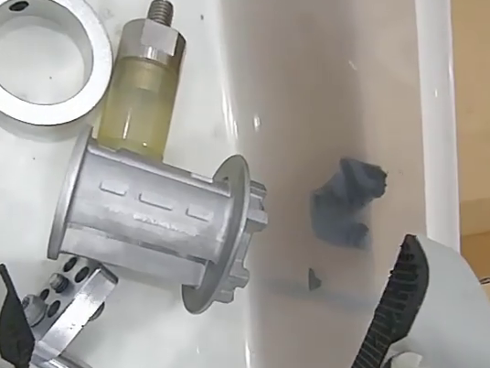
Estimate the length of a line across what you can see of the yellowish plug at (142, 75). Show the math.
True span: about 2.3 cm
Opposite edges: (113, 67), (178, 85)
Apparent span = sqrt((178 - 113)^2 + (85 - 67)^2) = 67 px
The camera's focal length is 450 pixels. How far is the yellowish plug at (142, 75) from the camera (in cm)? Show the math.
Depth = focal length * true span / apparent span = 450 * 2.3 / 67 = 15.4 cm
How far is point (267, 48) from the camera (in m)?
0.168
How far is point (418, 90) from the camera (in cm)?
11.3
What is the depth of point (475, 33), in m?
0.251
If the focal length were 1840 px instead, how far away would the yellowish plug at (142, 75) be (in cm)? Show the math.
Depth = focal length * true span / apparent span = 1840 * 2.3 / 67 = 63.2 cm
